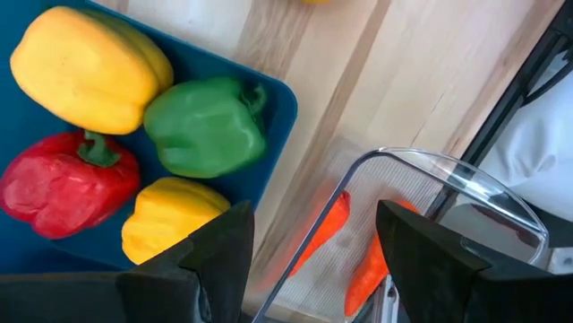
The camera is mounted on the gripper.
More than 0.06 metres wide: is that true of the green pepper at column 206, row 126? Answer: yes
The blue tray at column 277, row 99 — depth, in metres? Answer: 0.218 metres
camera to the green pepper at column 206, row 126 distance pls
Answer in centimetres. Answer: 19.1 centimetres
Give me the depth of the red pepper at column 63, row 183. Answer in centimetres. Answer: 20.1 centimetres
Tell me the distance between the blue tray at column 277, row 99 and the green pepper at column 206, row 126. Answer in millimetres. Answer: 58 millimetres
